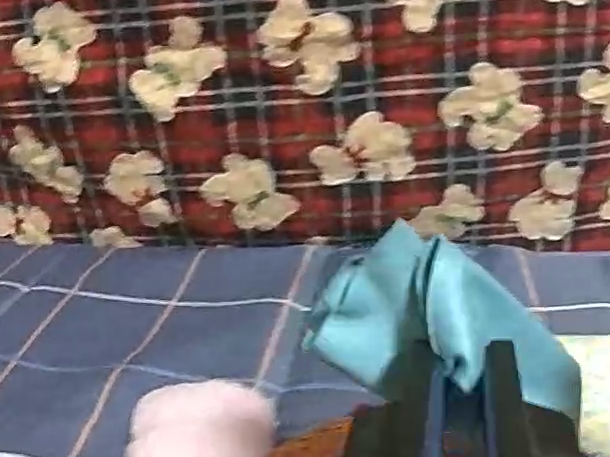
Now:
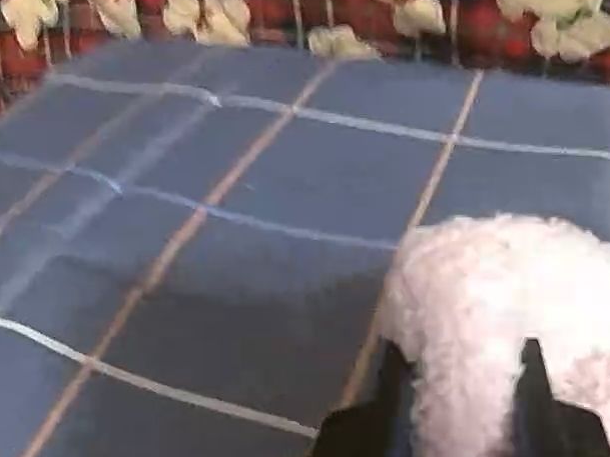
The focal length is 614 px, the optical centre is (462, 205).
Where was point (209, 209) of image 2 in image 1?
[18, 361]
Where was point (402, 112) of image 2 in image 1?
[142, 286]
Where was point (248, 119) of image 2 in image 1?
[45, 300]
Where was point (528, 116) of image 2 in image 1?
[228, 278]
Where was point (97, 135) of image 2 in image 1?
out of view
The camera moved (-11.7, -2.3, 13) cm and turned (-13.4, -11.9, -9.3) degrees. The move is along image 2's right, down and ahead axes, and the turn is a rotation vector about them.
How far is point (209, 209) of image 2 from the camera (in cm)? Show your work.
In image 1: (18, 361)
Lens distortion: too large to triangulate
Estimated depth ≈ 24.6 cm
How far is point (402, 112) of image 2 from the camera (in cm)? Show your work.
In image 1: (142, 286)
Lens distortion: too large to triangulate
Estimated depth ≈ 32.8 cm
